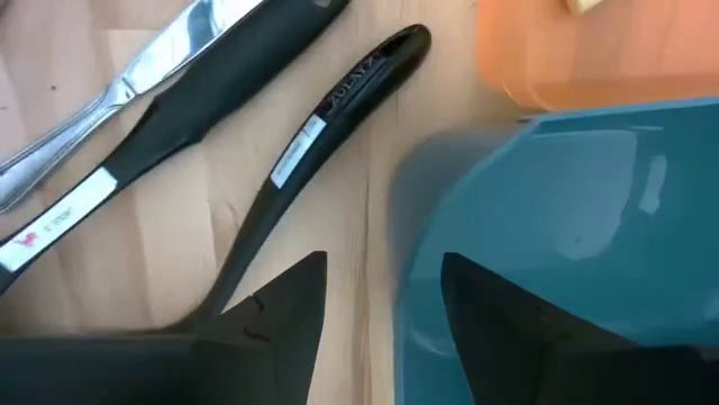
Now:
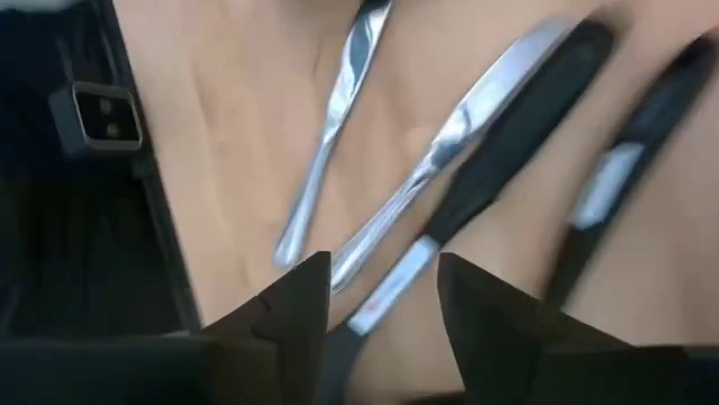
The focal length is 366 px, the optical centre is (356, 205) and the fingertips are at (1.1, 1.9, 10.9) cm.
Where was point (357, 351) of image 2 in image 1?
[7, 287]
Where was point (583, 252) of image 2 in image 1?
[270, 211]
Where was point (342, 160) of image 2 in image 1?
[13, 47]
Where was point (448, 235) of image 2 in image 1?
[147, 165]
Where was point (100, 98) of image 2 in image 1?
out of view
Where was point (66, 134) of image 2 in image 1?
out of view
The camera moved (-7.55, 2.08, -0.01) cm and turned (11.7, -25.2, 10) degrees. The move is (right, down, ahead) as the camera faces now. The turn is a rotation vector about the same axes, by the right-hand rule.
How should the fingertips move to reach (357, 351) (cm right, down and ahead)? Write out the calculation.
In image 1: (7, 287)
Lens distortion: small
With the camera's turn undone = (7, 287) rotated by (-11.7, 25.2, -10) degrees = (241, 378)
Disparity in x = 241 - 357 = -116 px
Pixels from centre = 241 - 356 = -115 px
Depth = (focal length * move right - pixels from centre * move ahead) / disparity = (366 * (-7.55) - (-115) * (-0.01)) / (-116) = (-2763.3 - 1.15) / (-116) = -2764.45 / (-116) = 23.8 cm
Right of the camera = (x - centre x) * depth / focal length = (357 - 356) * 23.8 / 366 = 0.1 cm
Down from the camera = (y - centre y) * depth / focal length = (351 - 205) * 23.8 / 366 = 9.5 cm
Offset = (right, down, depth) - fingertips = (0.1, 9.5, 23.8) - (1.1, 1.9, 10.9) = (-1.0, 7.6, 12.9) cm
Is that point where the fingertips would close? no
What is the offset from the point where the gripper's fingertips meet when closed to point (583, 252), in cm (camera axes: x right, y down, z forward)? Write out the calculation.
In image 1: (270, 211)
Lens distortion: small
With the camera's turn undone = (270, 211) rotated by (-11.7, 25.2, -10) degrees = (443, 289)
Disparity in x = 443 - 583 = -140 px
Pixels from centre = 443 - 356 = 87 px
Depth = (focal length * move right - pixels from centre * move ahead) / disparity = (366 * (-7.55) - 87 * (-0.01)) / (-140) = (-2763.3 - (-0.87)) / (-140) = -2762.43 / (-140) = 19.7 cm
Right of the camera = (x - centre x) * depth / focal length = (583 - 356) * 19.7 / 366 = 12.2 cm
Down from the camera = (y - centre y) * depth / focal length = (252 - 205) * 19.7 / 366 = 2.5 cm
Offset = (right, down, depth) - fingertips = (12.2, 2.5, 19.7) - (1.1, 1.9, 10.9) = (11.1, 0.6, 8.8) cm
Is that point where the fingertips would close? no
